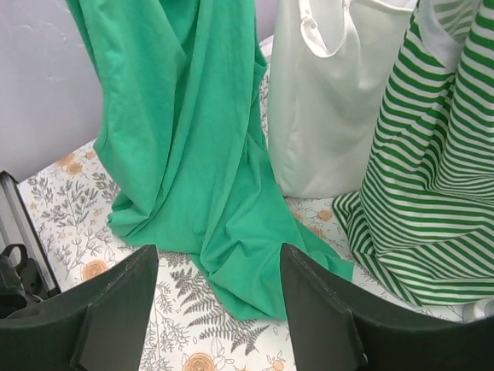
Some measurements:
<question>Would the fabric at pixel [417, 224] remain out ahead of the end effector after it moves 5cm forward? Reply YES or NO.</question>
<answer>YES</answer>
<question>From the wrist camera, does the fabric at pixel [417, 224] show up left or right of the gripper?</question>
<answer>Right</answer>
